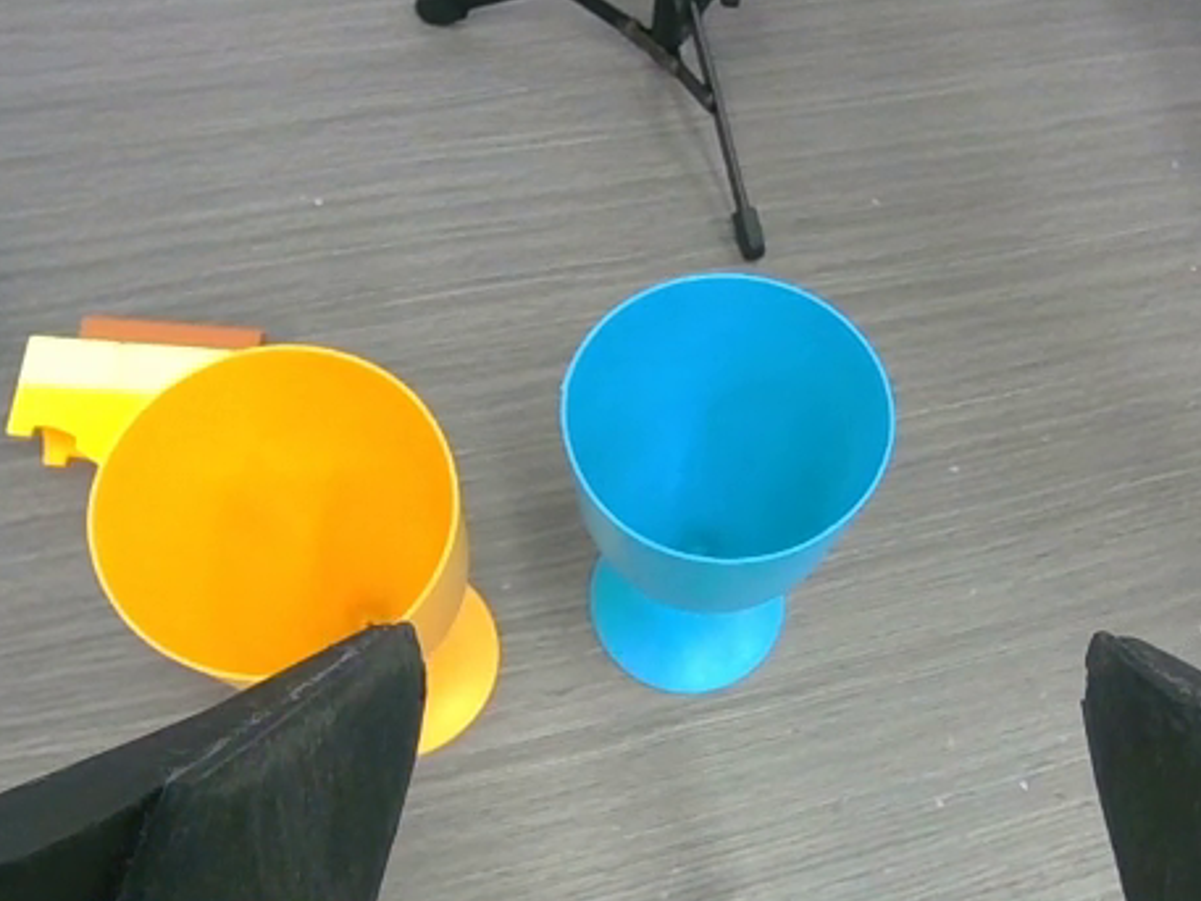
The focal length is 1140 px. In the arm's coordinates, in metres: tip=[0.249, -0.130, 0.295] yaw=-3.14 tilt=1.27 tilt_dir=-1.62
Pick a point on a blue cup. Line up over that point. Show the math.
Blue cup: pixel (726, 390)
Spot straight below the gripper: (642, 866)
Error right in the picture: about 0.015 m
Error up in the picture: about 0.129 m
Picture right, in the arm's axes = (cos(yaw), sin(yaw)) = (cos(-3.14), sin(-3.14)) = (-1.000, -0.002)
Picture up, in the arm's axes = (-sin(yaw), cos(yaw)) = (0.002, -1.000)
Move = error right * picture right + error up * picture up = 0.015 * (-1.000, -0.002) + 0.129 * (0.002, -1.000) = (-0.015, -0.129) m
Target = tip + move = (0.249, -0.130) + (-0.015, -0.129) = (0.234, -0.259) m
Distance to move = sqrt((-0.015)^2 + (-0.129)^2) = 0.130 m
Already lined up (within 0.02 m)? 0.130 >= 0.02, so no
